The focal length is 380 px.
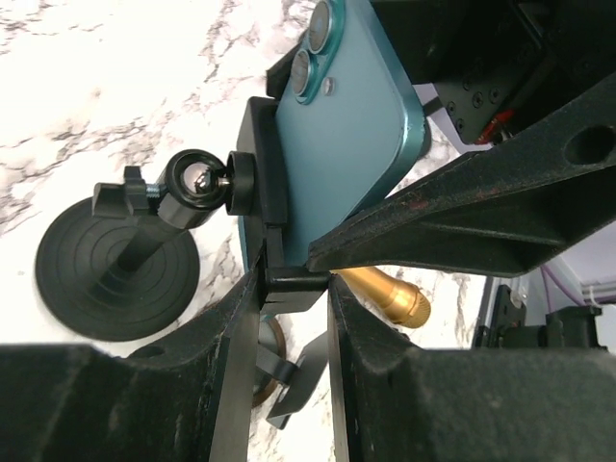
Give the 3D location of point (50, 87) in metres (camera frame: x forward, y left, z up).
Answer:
(0.292, 0.204, 0.116)

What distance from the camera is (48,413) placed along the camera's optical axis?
0.03m

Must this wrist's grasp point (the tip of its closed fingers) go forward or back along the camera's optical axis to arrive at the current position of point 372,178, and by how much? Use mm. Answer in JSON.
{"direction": "back", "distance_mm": 49}

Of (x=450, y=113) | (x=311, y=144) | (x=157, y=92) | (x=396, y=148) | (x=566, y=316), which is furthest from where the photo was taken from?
(x=566, y=316)

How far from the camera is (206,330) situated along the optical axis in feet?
0.29

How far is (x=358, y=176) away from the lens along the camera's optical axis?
10.5 centimetres

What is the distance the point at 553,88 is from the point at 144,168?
29.5cm

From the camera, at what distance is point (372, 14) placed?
0.10 metres

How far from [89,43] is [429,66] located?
30.1 centimetres

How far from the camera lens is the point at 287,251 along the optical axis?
14.6 cm

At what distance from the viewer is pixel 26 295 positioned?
25.0cm

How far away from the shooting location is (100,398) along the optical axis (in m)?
0.04

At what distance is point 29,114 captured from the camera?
0.28 metres

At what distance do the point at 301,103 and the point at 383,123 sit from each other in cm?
5.0

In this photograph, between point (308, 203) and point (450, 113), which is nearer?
point (308, 203)

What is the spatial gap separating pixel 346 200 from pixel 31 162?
0.27 m

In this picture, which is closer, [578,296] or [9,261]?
[9,261]

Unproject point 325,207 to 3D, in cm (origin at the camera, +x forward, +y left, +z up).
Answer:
(12.3, -0.5, 0.9)

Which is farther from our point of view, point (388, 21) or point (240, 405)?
point (388, 21)

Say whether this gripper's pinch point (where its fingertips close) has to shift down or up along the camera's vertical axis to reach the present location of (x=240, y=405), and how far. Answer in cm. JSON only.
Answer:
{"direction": "down", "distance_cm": 2.3}

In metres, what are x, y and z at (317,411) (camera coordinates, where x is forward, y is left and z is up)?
(0.353, -0.006, -0.166)

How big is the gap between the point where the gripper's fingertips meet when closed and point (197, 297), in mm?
192

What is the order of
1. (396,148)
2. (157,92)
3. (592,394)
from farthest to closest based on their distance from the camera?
(157,92) > (396,148) > (592,394)

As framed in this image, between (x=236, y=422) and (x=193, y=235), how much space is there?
0.26m

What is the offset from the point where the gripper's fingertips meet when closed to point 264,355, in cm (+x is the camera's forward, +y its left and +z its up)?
(14.9, 3.0, -7.6)

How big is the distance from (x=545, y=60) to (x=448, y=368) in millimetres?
127

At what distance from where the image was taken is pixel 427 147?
0.56 meters
